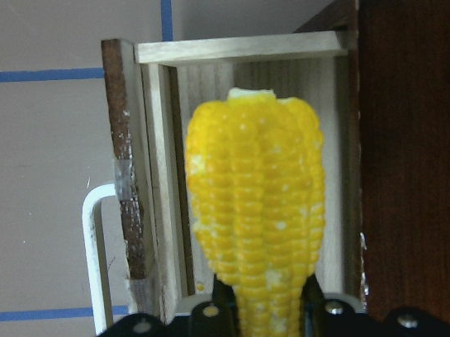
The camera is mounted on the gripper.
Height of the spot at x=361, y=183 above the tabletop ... 8.3 inches
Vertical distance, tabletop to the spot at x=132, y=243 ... 7.6 inches
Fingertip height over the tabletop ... 8.7 inches
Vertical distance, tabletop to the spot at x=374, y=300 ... 8.3 inches
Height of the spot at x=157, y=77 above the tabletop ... 6.4 inches
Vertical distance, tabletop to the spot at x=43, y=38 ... 0.0 inches
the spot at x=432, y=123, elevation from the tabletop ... 8.3 inches
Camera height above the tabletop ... 14.7 inches
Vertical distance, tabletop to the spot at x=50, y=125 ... 0.0 inches
